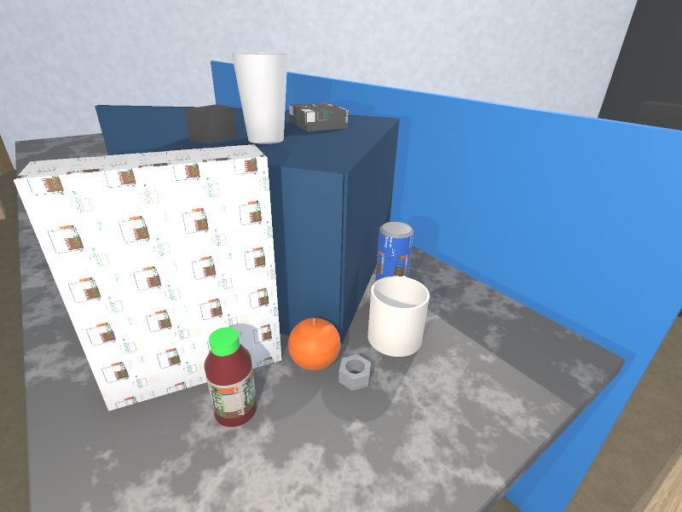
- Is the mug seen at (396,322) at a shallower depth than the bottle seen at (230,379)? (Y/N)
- N
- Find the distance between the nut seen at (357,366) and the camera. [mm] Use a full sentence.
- Relative to the camera, the nut seen at (357,366) sits at a depth of 508 mm.
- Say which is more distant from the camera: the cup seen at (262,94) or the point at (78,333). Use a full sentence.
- Comparing how far the cup seen at (262,94) and the point at (78,333) are from the camera, the farther is the cup seen at (262,94).
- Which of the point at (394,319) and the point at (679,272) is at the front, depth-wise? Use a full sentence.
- Comparing how far the point at (394,319) and the point at (679,272) are from the camera, the nearer is the point at (394,319).
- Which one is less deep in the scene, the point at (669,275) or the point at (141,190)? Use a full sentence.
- Looking at the point at (669,275) and the point at (141,190), what sits nearer the lens is the point at (141,190).
